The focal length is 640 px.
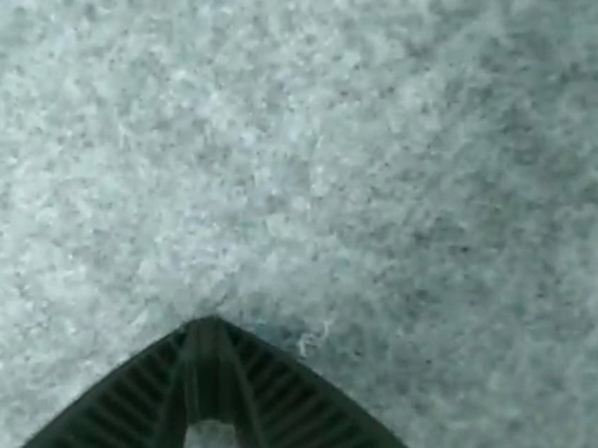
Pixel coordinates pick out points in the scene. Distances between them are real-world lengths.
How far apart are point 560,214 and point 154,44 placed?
3.67 inches

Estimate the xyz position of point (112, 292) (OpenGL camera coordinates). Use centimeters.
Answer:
(-4.1, -1.5, -13.6)

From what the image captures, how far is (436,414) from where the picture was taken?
14.8 cm

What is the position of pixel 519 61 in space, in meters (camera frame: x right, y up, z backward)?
(0.046, 0.034, -0.137)

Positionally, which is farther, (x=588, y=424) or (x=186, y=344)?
(x=588, y=424)

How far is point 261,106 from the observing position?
13.3 centimetres

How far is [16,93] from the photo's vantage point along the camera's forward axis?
126mm

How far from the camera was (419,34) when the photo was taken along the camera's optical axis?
0.13 m

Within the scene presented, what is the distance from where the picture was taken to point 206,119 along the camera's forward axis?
13.2cm

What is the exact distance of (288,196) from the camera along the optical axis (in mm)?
136

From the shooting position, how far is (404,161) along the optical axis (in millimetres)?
137

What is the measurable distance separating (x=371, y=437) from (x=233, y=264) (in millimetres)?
53

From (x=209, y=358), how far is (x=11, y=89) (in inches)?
2.66

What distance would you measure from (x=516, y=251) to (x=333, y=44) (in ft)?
0.20

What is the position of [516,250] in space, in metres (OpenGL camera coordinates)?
(0.047, -0.006, -0.143)

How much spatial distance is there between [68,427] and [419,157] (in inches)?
3.40

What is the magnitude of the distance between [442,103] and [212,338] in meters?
0.07

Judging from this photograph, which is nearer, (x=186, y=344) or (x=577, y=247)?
(x=186, y=344)

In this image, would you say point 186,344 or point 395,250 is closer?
point 186,344

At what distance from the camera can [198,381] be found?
0.377 ft

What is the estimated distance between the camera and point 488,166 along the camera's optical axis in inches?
5.46
